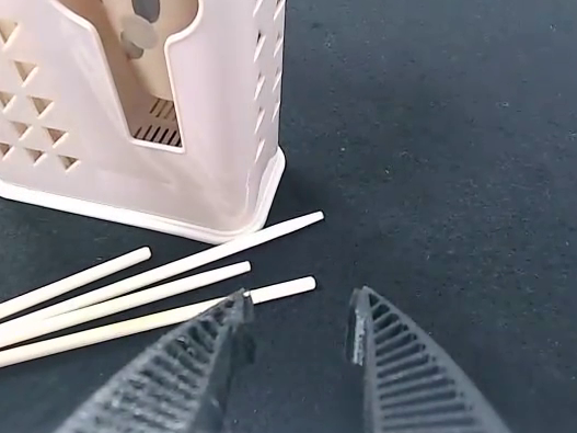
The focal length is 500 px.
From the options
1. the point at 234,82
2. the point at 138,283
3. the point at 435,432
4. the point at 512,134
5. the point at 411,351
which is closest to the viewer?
the point at 435,432

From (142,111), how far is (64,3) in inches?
1.82

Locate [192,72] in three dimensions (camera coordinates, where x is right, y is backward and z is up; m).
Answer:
(-0.032, -0.164, 0.047)

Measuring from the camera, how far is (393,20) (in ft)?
1.040

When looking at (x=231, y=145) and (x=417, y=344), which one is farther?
(x=231, y=145)

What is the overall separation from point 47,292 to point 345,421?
0.131 metres

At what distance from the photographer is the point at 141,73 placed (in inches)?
7.00

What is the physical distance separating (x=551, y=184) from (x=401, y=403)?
0.189 metres

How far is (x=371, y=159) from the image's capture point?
25.0 cm

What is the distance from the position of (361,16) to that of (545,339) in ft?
0.722

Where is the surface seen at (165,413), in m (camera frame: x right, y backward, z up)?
(-0.022, -0.090, -0.036)

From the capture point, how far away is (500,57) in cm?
29.7

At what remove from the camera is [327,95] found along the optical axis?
276 mm

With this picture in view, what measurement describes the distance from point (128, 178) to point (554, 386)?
0.190m

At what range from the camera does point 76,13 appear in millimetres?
160

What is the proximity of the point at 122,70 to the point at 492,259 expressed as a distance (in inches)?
6.64

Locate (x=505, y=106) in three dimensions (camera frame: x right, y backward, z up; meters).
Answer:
(0.118, -0.273, 0.059)

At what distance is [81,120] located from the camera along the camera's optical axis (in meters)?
0.193

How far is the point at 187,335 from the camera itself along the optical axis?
11.3 cm

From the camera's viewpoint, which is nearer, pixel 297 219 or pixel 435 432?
pixel 435 432

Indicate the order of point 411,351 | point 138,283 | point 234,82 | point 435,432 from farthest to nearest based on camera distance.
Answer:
1. point 138,283
2. point 234,82
3. point 411,351
4. point 435,432

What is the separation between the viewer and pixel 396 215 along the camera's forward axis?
9.09 inches

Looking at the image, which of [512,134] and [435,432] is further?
[512,134]
